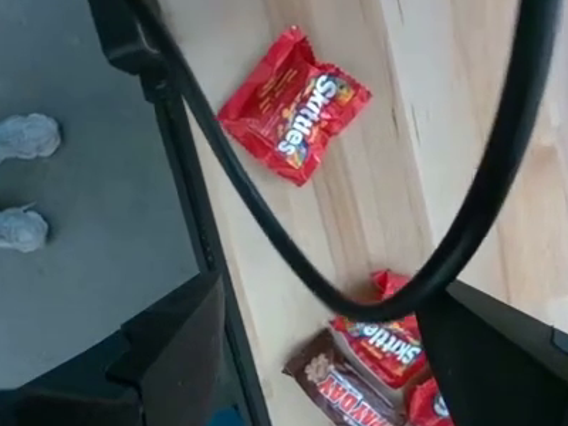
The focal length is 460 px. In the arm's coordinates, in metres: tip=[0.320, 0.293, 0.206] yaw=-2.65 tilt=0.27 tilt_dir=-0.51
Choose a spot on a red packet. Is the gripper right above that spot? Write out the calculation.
Red packet: at (298, 98)
Going straight down, the gripper lands at: (349, 204)
Gap right in the image ≈ -0.033 m
Gap up in the image ≈ 0.068 m
Image right, in the arm's axes = (cos(yaw), sin(yaw)) = (cos(-2.65), sin(-2.65)) = (-0.882, -0.472)
Image up, in the arm's axes = (-sin(yaw), cos(yaw)) = (0.472, -0.882)
Move = gap right × image right + gap up × image up = -0.033 × (-0.882, -0.472) + 0.068 × (0.472, -0.882) = (0.061, -0.044) m
New position = tip + move = (0.320, 0.293) + (0.061, -0.044) = (0.381, 0.249) m
Length of the move = √(0.061² + (-0.044)²) = 0.075 m
Lined up (within 0.02 m)? 0.075 ≥ 0.02, so no
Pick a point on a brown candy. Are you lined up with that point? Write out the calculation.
Brown candy: at (371, 421)
Going straight down, the gripper lands at: (349, 204)
Gap right in the image ≈ 0.017 m
Gap up in the image ≈ -0.143 m
Image right, in the arm's axes = (cos(yaw), sin(yaw)) = (cos(-2.65), sin(-2.65)) = (-0.882, -0.472)
Image up, in the arm's axes = (-sin(yaw), cos(yaw)) = (0.472, -0.882)
Move = gap right × image right + gap up × image up = 0.017 × (-0.882, -0.472) + (-0.143) × (0.472, -0.882) = (-0.082, 0.118) m
New position = tip + move = (0.320, 0.293) + (-0.082, 0.118) = (0.238, 0.411) m
Length of the move = √((-0.082)² + 0.118²) = 0.144 m
Lined up (within 0.02 m)? 0.144 ≥ 0.02, so no
